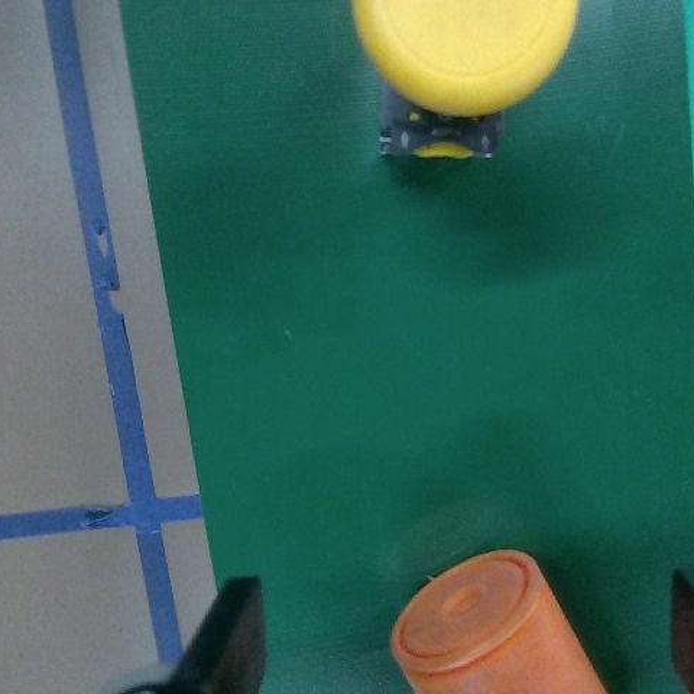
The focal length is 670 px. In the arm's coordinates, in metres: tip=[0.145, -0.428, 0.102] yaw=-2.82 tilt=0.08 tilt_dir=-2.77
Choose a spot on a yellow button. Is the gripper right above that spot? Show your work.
Yellow button: at (460, 57)
Where the gripper would land: (444, 532)
Offset right in the image ≈ -0.002 m
Offset up in the image ≈ 0.114 m
Image right, in the arm's axes = (cos(yaw), sin(yaw)) = (cos(-2.82), sin(-2.82)) = (-0.949, -0.316)
Image up, in the arm's axes = (-sin(yaw), cos(yaw)) = (0.316, -0.949)
Move = offset right × image right + offset up × image up = -0.002 × (-0.949, -0.316) + 0.114 × (0.316, -0.949) = (0.038, -0.108) m
Target = tip + move = (0.145, -0.428) + (0.038, -0.108) = (0.183, -0.536) m
Distance to move = √(0.038² + (-0.108)²) = 0.114 m
Lined up (within 0.02 m)? 0.114 ≥ 0.02, so no
